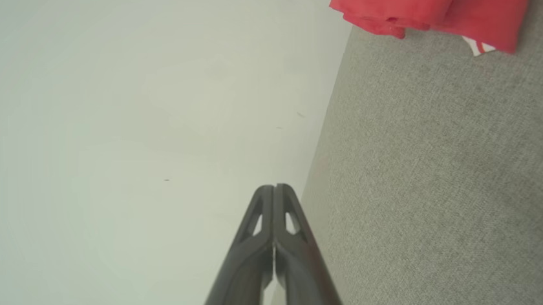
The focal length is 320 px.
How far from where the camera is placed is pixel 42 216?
21.31 inches

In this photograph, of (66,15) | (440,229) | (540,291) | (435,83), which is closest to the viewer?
(540,291)

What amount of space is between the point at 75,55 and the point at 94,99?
0.064 meters

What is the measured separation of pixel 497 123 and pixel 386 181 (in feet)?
0.362

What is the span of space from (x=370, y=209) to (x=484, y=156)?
12.7 cm

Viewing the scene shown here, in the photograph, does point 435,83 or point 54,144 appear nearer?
point 435,83

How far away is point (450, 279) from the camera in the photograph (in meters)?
0.178

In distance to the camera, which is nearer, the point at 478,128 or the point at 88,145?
the point at 478,128

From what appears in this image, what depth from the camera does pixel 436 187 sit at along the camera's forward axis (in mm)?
206

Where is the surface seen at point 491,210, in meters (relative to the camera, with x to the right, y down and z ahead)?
(0.118, 0.031, 0.161)

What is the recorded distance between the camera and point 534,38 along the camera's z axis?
15.8 cm

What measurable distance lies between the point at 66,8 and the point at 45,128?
17.9 centimetres

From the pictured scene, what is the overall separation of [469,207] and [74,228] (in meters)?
0.606

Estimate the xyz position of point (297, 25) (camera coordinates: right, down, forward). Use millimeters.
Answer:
(39, -193, 506)

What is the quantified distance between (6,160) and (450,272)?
622 millimetres

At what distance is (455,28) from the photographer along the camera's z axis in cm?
16.8

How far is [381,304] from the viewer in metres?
0.237

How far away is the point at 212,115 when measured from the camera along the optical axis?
532mm

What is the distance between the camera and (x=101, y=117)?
0.508 meters

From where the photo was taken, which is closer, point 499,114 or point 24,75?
point 499,114

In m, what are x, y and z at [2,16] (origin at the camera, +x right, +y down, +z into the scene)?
(-0.367, -0.185, 0.454)

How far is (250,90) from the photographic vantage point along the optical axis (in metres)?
0.526

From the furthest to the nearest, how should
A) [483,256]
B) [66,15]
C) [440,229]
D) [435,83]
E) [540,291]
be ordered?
1. [66,15]
2. [435,83]
3. [440,229]
4. [483,256]
5. [540,291]
